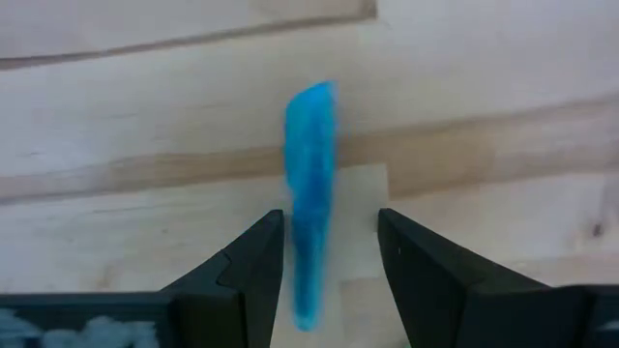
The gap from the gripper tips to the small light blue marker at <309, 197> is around 0.015 m.
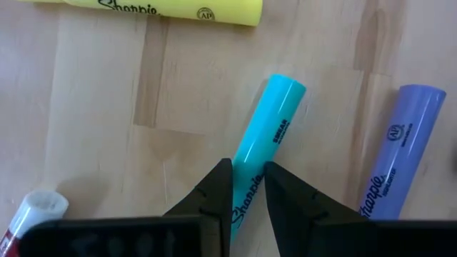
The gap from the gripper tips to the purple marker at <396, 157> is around 0.064 m.
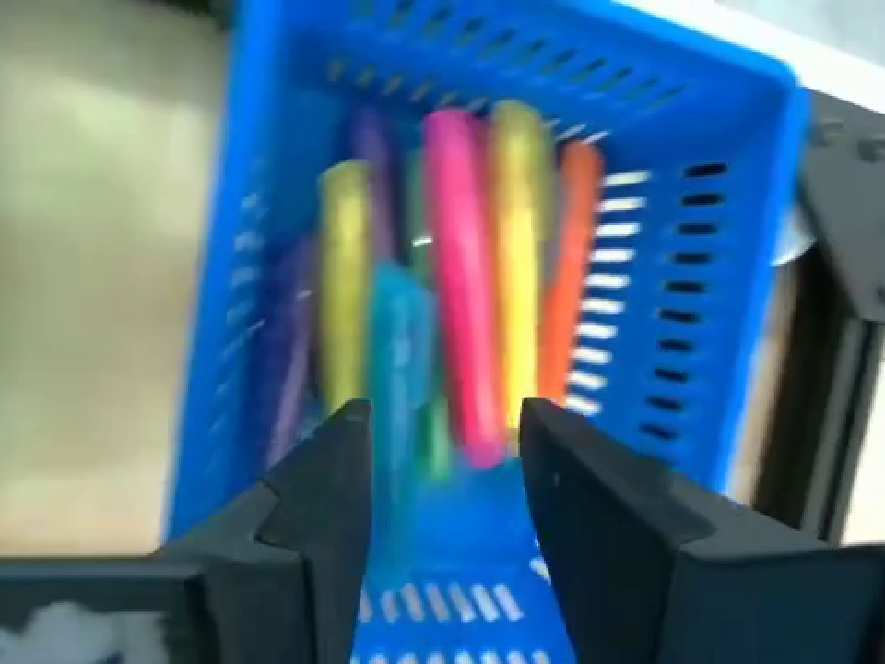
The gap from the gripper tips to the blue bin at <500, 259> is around 0.052 m.
